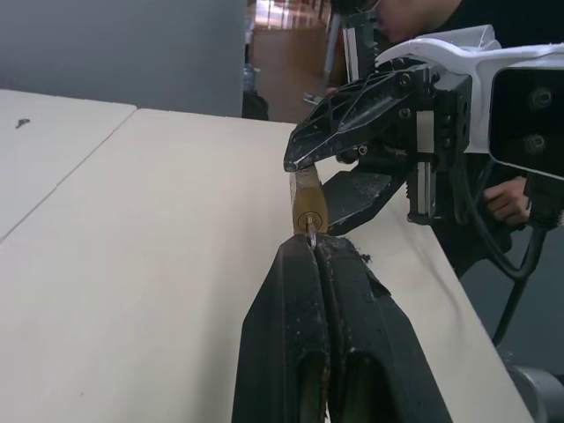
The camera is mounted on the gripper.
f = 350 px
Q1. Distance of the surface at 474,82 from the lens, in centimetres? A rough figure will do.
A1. about 15 centimetres

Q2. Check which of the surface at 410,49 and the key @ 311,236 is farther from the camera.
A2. the surface at 410,49

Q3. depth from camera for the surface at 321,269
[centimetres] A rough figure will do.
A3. about 8 centimetres

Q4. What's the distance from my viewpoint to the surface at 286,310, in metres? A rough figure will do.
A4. about 0.06 metres

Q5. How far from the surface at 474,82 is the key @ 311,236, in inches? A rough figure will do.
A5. about 4 inches

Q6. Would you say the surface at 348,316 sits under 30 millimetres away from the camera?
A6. nope

